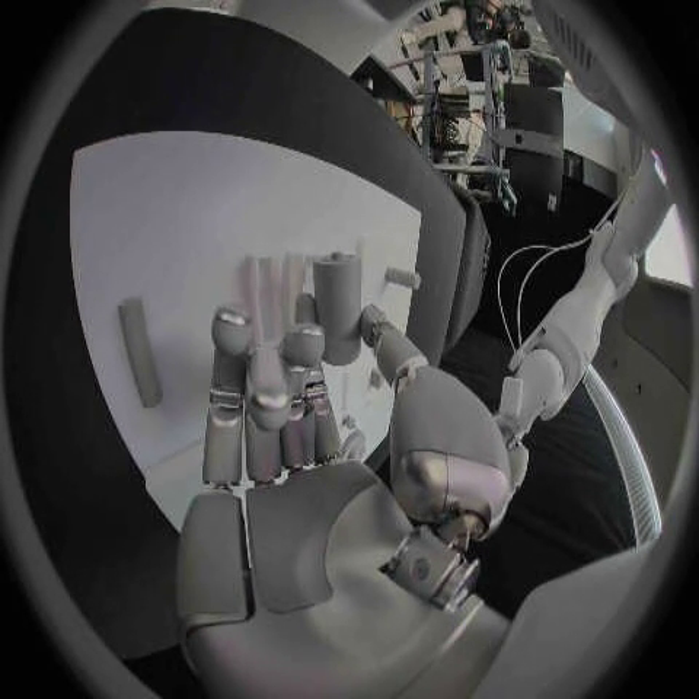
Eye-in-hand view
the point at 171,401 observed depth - 10 cm
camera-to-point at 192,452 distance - 11 cm
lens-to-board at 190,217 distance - 8 cm
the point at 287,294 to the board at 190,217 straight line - 8 cm
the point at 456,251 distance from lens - 51 cm
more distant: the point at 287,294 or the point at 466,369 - The point at 466,369
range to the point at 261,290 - 13 cm
